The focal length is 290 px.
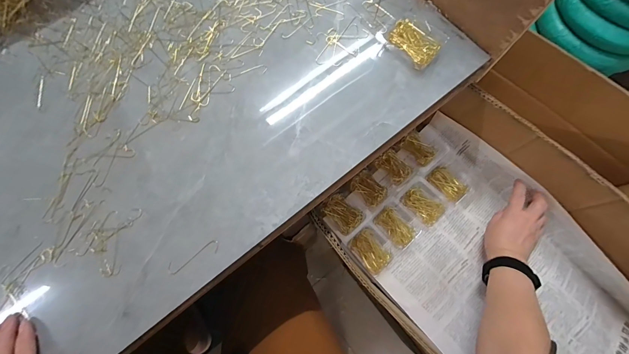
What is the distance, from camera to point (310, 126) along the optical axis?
38.4 cm

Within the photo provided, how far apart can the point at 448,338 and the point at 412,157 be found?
34.2 centimetres

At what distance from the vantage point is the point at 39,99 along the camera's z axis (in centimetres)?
40.5

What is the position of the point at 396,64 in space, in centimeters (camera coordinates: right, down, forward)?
(11.6, -16.0, 40.7)

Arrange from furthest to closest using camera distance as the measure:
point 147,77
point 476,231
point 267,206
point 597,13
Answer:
point 597,13 > point 476,231 > point 147,77 > point 267,206

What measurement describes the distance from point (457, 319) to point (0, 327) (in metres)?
0.63

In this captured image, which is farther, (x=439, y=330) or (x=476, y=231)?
(x=476, y=231)

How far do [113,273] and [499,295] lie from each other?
0.49 meters

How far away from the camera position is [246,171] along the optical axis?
0.37 metres

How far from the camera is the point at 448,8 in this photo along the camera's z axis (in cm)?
42.8

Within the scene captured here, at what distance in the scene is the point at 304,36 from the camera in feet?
1.39

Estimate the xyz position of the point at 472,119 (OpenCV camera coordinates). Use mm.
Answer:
(283, -103, 513)

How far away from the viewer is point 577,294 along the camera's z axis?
1.678 ft

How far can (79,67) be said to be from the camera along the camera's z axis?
16.42 inches

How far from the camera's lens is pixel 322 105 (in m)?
0.39

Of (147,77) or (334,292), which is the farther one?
(334,292)

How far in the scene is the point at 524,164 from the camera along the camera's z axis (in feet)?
1.68

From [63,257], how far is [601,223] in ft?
2.79

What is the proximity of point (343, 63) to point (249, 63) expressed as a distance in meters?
0.14

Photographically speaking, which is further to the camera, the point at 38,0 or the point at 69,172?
the point at 38,0

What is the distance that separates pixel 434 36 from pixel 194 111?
0.35m

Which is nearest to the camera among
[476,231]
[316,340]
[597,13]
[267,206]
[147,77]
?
[267,206]

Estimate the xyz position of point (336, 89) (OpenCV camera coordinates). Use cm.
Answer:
(3.1, -12.3, 40.2)
